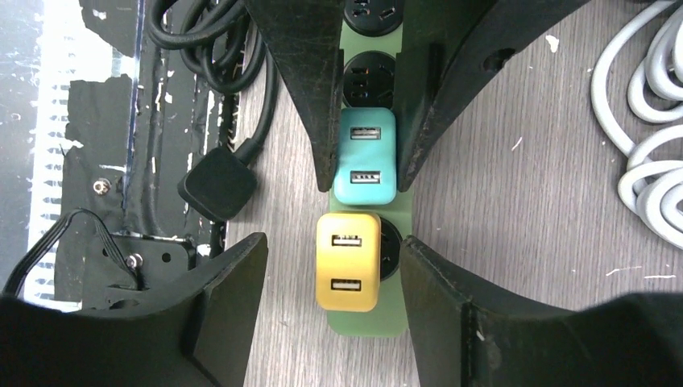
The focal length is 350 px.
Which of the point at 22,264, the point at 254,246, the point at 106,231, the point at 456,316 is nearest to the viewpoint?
the point at 456,316

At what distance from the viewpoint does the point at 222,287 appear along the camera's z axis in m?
0.092

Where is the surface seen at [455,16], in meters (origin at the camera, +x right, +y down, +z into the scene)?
(0.030, -0.046, 0.087)

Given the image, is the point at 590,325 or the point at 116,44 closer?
the point at 590,325

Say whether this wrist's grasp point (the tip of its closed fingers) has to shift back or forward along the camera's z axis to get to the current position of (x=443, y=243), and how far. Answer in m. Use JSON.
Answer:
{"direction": "forward", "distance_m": 0.065}

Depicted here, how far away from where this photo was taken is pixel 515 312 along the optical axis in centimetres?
6.5

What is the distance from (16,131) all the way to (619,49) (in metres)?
0.385

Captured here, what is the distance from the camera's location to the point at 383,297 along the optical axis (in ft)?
0.612

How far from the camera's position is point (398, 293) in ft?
0.610

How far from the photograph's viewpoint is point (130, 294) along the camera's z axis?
219 millimetres

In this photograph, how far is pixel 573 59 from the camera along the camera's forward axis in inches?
8.20

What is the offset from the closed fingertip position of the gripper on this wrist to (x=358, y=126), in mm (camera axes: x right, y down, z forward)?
(11, -47, -9)

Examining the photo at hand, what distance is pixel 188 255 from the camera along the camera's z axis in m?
0.219

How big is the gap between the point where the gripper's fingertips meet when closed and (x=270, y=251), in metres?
0.085

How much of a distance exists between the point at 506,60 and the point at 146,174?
219 millimetres

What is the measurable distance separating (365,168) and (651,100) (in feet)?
0.623

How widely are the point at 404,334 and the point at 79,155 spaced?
0.241m

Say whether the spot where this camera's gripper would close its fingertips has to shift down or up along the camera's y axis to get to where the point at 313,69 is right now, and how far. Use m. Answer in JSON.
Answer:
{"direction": "up", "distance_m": 0.052}

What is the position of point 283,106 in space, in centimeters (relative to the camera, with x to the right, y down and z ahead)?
(-3.4, -5.8, 22.2)

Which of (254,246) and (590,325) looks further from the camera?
(254,246)

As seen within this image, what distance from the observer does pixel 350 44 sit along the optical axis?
190 mm

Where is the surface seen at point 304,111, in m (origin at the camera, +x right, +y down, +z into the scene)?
(-0.010, -0.027, 0.108)

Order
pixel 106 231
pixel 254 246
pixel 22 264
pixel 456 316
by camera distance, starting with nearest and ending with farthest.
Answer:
1. pixel 456 316
2. pixel 254 246
3. pixel 22 264
4. pixel 106 231

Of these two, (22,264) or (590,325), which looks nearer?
(590,325)

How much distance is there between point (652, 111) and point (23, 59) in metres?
0.393

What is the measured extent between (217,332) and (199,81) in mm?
187

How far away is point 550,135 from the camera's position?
0.209 metres
